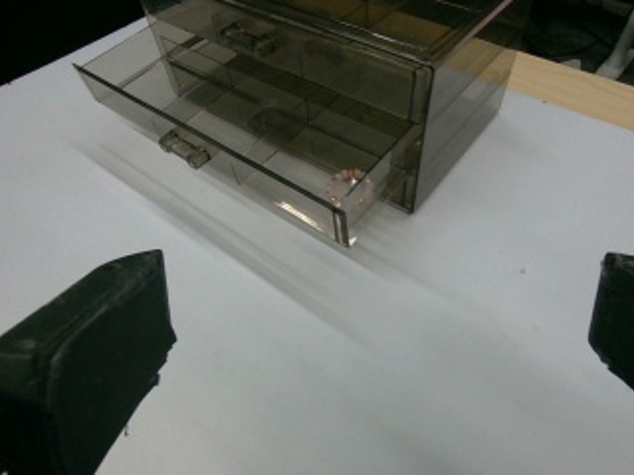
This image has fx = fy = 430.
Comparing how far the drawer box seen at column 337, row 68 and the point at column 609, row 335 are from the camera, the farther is the drawer box seen at column 337, row 68.
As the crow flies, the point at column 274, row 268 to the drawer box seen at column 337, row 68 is 12 centimeters.
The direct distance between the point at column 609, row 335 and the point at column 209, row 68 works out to 30 centimeters.
